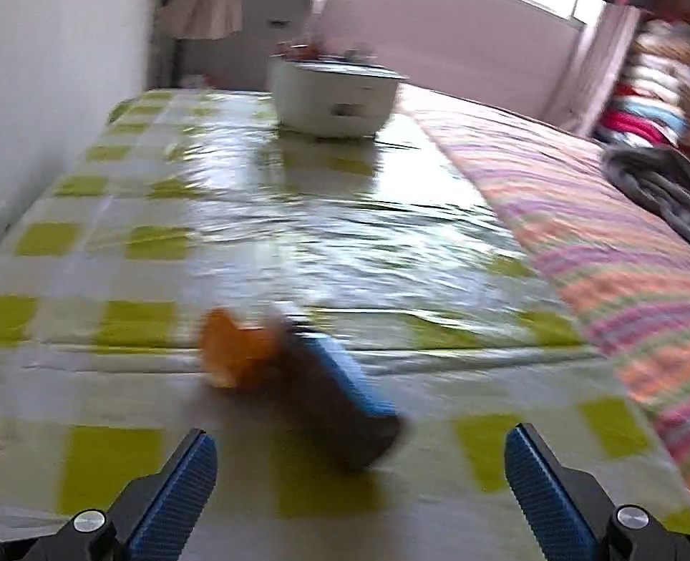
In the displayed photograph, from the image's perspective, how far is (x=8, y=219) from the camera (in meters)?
0.585

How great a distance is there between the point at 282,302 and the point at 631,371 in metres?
0.337

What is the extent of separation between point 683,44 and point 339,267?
2.694 meters

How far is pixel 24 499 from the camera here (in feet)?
0.509

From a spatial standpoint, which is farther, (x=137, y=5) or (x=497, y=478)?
(x=137, y=5)

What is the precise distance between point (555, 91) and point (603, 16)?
0.658 meters

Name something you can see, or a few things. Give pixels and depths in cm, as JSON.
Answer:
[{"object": "blue bottle", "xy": [343, 401], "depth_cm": 20.6}]

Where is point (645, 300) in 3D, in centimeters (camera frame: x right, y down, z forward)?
(35.7, 1.8, 43.4)

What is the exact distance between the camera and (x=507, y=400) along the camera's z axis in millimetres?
280

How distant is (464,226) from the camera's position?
0.500 m

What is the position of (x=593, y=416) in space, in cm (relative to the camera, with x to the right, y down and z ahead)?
(18.6, 9.9, 28.0)

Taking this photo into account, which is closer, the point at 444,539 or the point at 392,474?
the point at 444,539

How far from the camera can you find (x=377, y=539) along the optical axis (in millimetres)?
185

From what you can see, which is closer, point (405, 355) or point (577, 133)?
point (405, 355)

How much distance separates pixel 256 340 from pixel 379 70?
0.595 meters

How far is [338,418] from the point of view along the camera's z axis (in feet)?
0.665

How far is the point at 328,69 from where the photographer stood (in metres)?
0.597

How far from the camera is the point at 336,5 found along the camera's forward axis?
212.7 centimetres
